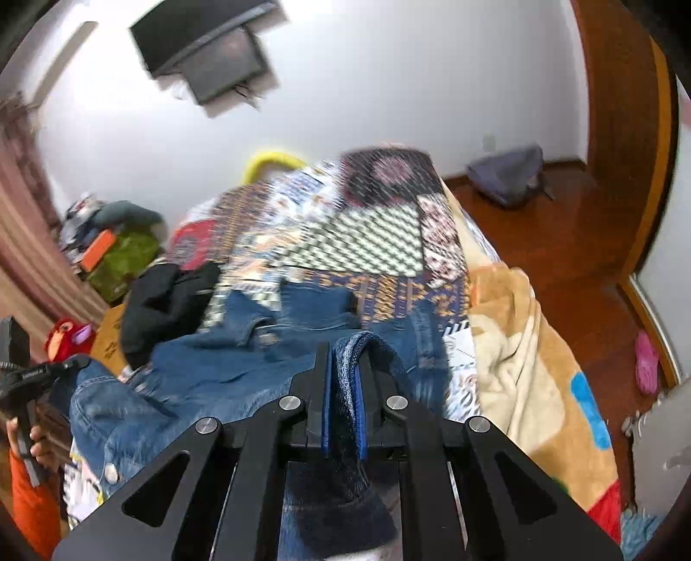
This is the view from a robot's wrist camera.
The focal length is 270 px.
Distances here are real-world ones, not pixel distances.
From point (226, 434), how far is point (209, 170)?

163.3 centimeters

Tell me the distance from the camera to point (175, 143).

117.8 centimeters

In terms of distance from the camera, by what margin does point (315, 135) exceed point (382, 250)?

80.1 centimeters

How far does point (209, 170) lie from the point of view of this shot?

133.7 centimeters

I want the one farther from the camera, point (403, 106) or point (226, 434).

point (403, 106)

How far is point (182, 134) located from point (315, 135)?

77.7 centimeters

